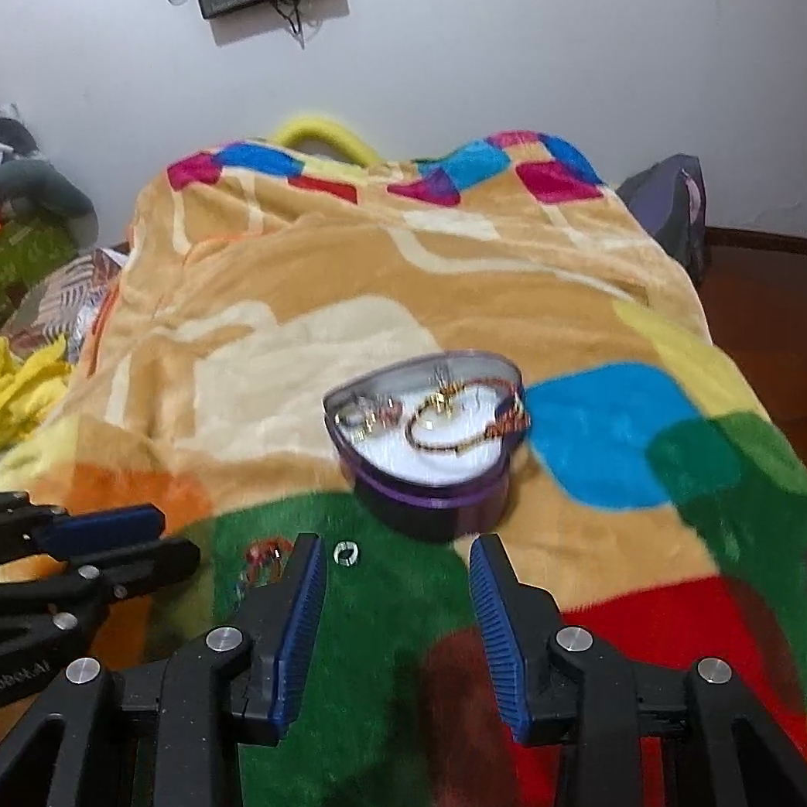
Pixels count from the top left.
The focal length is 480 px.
Tell me if the purple heart-shaped jewelry box would slide into a 12cm opening without touching the sides.
Yes.
Tell me which of the blanket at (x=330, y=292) and the purple heart-shaped jewelry box is more distant from the lens.
The blanket.
